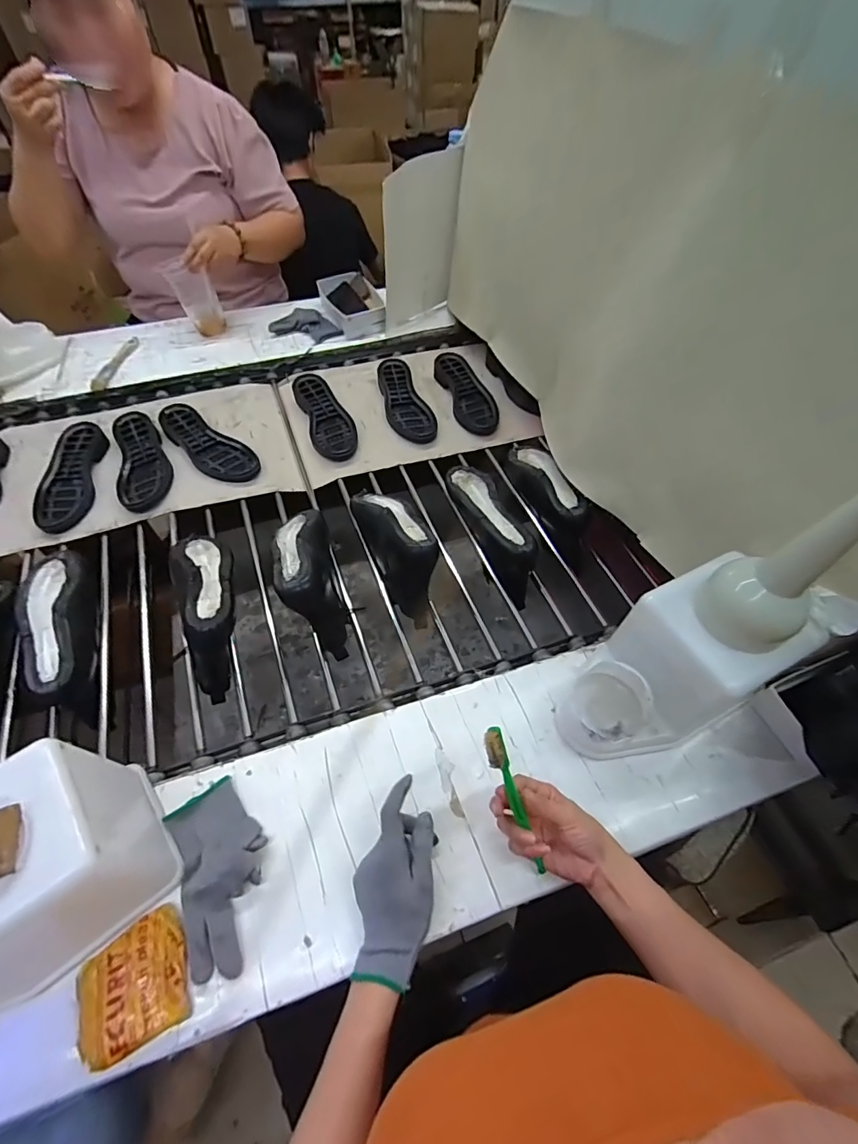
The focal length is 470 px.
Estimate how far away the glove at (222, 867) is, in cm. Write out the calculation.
Edges: (208, 787), (240, 974)
True span across the view ≈ 19.2 cm
Span in the image = √((240 - 208)² + (974 - 787)²) = 190 px
Depth = focal length × true span / span in the image = 470 × 19.2 / 190 = 47.5 cm
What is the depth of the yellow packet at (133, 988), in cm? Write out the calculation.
Edges: (171, 905), (91, 1071)
True span across the view ≈ 16.8 cm
Span in the image = √((171 - 91)² + (1071 - 905)²) = 184 px
Depth = focal length × true span / span in the image = 470 × 16.8 / 184 = 42.9 cm
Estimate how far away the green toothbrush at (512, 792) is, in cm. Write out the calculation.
Edges: (491, 726), (538, 872)
True span across the view ≈ 14.9 cm
Span in the image = √((538 - 491)² + (872 - 726)²) = 153 px
Depth = focal length × true span / span in the image = 470 × 14.9 / 153 = 45.8 cm
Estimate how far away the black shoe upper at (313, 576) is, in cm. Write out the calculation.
Edges: (302, 512), (336, 661)
True span across the view ≈ 22.6 cm
Span in the image = √((336 - 302)² + (661 - 512)²) = 153 px
Depth = focal length × true span / span in the image = 470 × 22.6 / 153 = 69.4 cm
